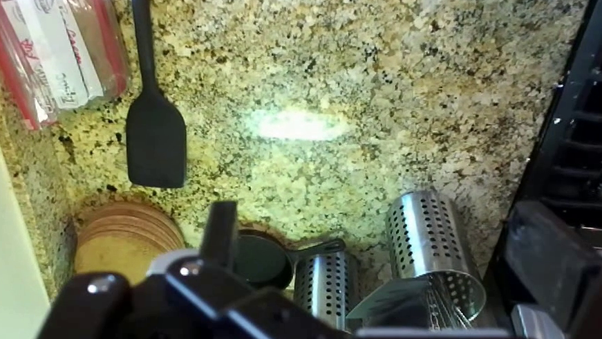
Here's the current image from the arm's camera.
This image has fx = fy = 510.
[INFO] the plastic bag seen at (57, 44) to the spatula seen at (156, 137) straight line: 7.7 inches
[INFO] the spot at (55, 331) observed depth: 3.6 inches
[INFO] the spatula seen at (156, 137) depth: 30.5 inches
